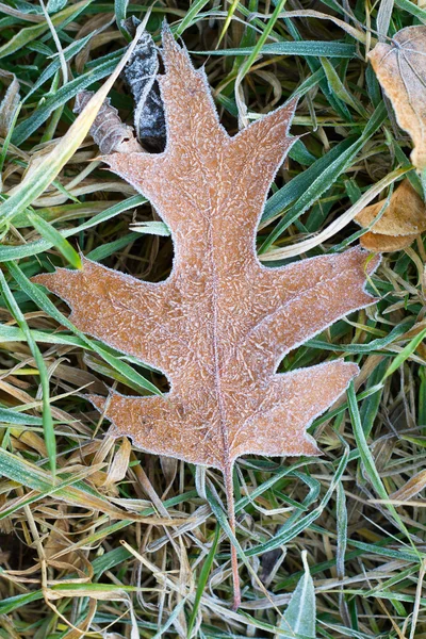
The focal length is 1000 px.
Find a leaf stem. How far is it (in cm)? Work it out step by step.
Position in the image: (233, 533)
Opposite edges: (228, 467), (236, 608)
Size in the image = sqrt((236 - 228)^2 + (608 - 467)^2) = 141 px
Real size ≈ 4.5 cm
Depth = focal length * real size / size in the image = 1000 * 4.5 / 141 = 31.9 cm
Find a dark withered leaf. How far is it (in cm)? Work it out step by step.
Position in the image: (146, 91)
Opposite edges: (135, 18), (153, 150)
Size in the image = sqrt((153 - 135)^2 + (150 - 18)^2) = 133 px
Real size ≈ 4.1 cm
Depth = focal length * real size / size in the image = 1000 * 4.1 / 133 = 30.8 cm
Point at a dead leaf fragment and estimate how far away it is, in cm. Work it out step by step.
Position in the image: (214, 293)
Opposite edges: (167, 29), (235, 600)
Size in the image = sqrt((235 - 167)^2 + (600 - 29)^2) = 575 px
Real size ≈ 17.6 cm
Depth = focal length * real size / size in the image = 1000 * 17.6 / 575 = 30.6 cm
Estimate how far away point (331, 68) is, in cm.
31.5
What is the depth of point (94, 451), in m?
0.326
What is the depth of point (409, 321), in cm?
32.8
